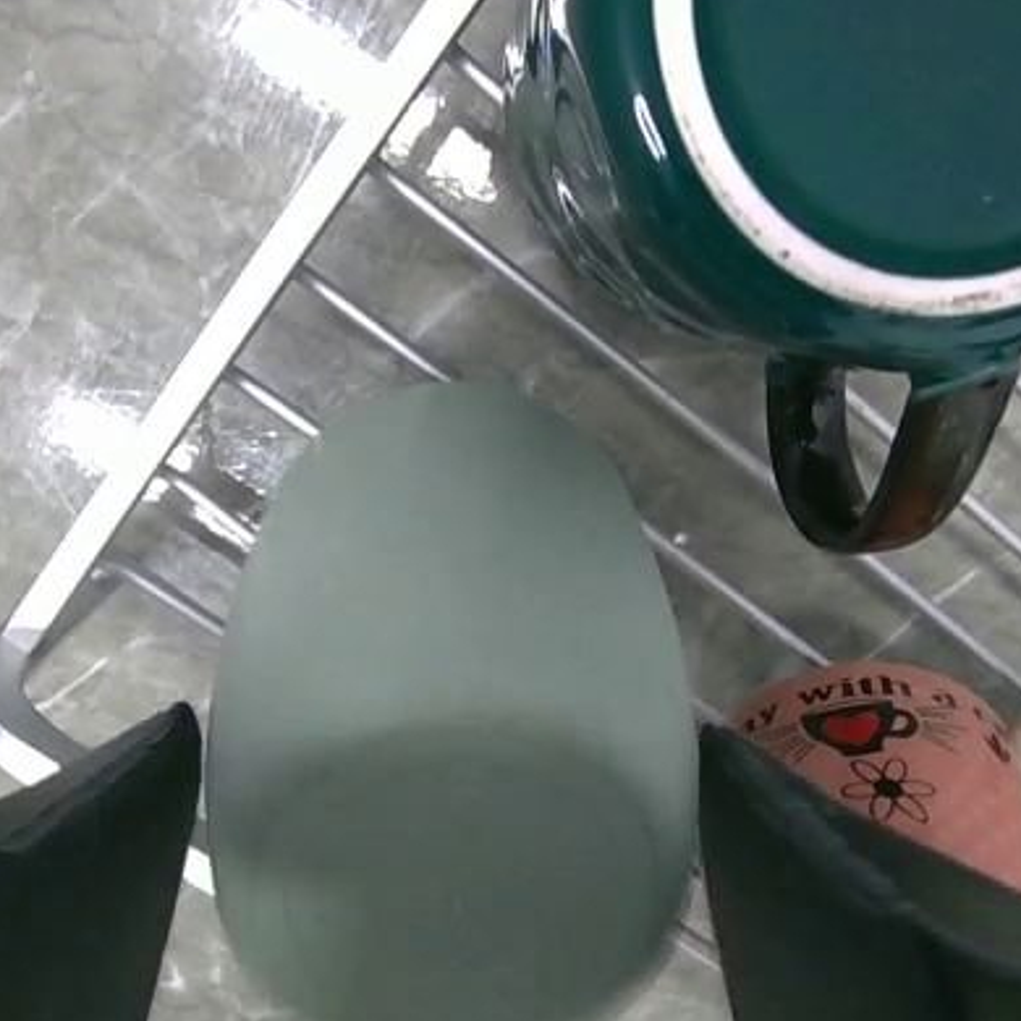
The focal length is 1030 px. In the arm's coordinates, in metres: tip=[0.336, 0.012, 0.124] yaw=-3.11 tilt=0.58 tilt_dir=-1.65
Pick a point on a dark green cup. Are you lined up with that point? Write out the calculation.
Dark green cup: pixel (907, 181)
Where the gripper would land: (447, 743)
Offset right in the image ≈ 0.050 m
Offset up in the image ≈ 0.074 m
Image right, in the arm's axes = (cos(yaw), sin(yaw)) = (cos(-3.11), sin(-3.11)) = (-1.000, -0.032)
Image up, in the arm's axes = (-sin(yaw), cos(yaw)) = (0.032, -1.000)
Move = offset right × image right + offset up × image up = 0.050 × (-1.000, -0.032) + 0.074 × (0.032, -1.000) = (-0.048, -0.076) m
New position = tip + move = (0.336, 0.012) + (-0.048, -0.076) = (0.288, -0.064) m
Length of the move = √((-0.048)² + (-0.076)²) = 0.090 m
Lined up (within 0.02 m)? 0.090 ≥ 0.02, so no
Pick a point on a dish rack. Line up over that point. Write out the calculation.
Dish rack: pixel (87, 564)
Where the gripper would land: (447, 743)
Offset right in the image ≈ -0.065 m
Offset up in the image ≈ 0.016 m
Image right, in the arm's axes = (cos(yaw), sin(yaw)) = (cos(-3.11), sin(-3.11)) = (-1.000, -0.032)
Image up, in the arm's axes = (-sin(yaw), cos(yaw)) = (0.032, -1.000)
Move = offset right × image right + offset up × image up = -0.065 × (-1.000, -0.032) + 0.016 × (0.032, -1.000) = (0.066, -0.014) m
New position = tip + move = (0.336, 0.012) + (0.066, -0.014) = (0.402, -0.002) m
Length of the move = √(0.066² + (-0.014)²) = 0.067 m
Lined up before the move (within 0.02 m)? 0.067 ≥ 0.02, so no
